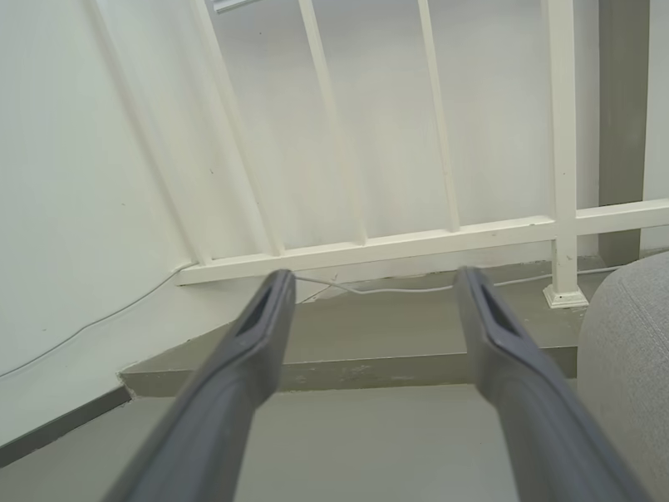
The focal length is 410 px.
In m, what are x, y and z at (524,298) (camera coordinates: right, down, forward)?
(0.408, 0.103, 0.849)

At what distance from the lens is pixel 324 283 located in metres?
1.085

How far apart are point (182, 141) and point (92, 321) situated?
448 mm

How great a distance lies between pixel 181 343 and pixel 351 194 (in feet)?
1.928

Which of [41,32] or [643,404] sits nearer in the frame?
[643,404]

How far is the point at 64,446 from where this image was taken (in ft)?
3.005

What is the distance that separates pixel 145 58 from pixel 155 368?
2.241 feet

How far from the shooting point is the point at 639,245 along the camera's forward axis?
89.1 cm

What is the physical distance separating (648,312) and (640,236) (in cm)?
65.7

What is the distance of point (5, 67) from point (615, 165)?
4.011 feet

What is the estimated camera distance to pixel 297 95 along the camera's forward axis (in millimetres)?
984

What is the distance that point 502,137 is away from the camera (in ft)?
2.997

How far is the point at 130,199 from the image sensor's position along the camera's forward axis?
908mm

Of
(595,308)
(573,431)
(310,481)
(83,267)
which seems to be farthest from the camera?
(83,267)

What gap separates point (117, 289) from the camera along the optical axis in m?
0.943

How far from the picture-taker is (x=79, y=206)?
0.866m

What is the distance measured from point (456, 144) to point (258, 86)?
49.5 cm

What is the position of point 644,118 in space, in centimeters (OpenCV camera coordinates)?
(64.2, -27.5, 78.9)

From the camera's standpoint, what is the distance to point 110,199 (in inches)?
35.03

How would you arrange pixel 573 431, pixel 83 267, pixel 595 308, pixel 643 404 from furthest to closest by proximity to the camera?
pixel 83 267 → pixel 595 308 → pixel 643 404 → pixel 573 431

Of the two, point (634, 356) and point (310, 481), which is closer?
point (634, 356)

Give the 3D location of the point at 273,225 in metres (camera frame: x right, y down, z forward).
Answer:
(-0.132, -0.055, 0.891)

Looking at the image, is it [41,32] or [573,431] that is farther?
[41,32]
